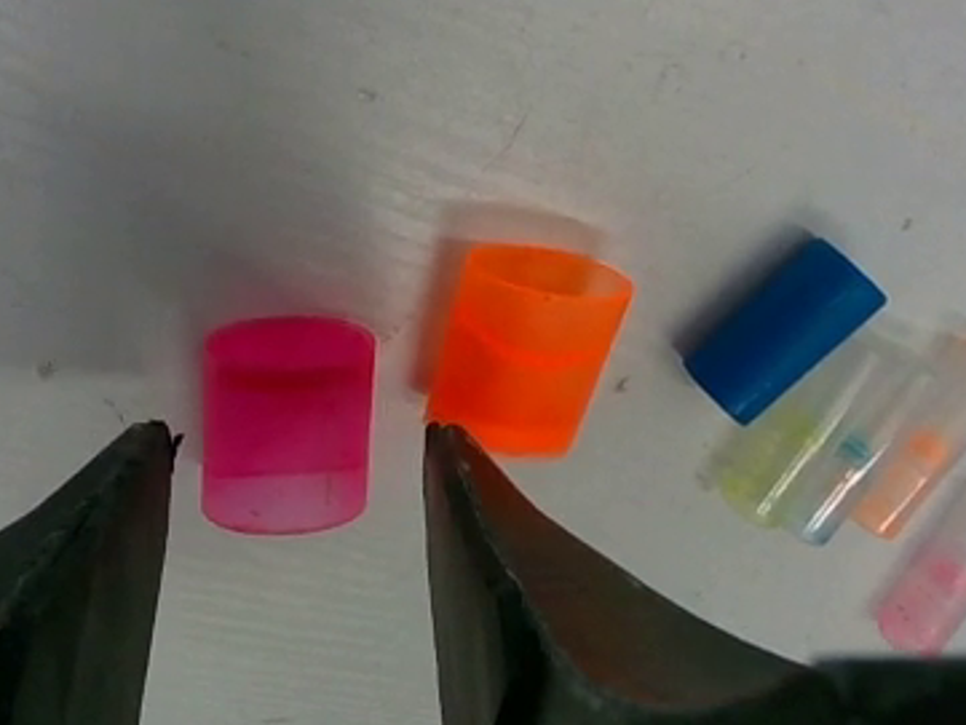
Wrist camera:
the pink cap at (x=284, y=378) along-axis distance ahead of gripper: 12 mm
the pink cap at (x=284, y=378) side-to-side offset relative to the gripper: left: 4 mm
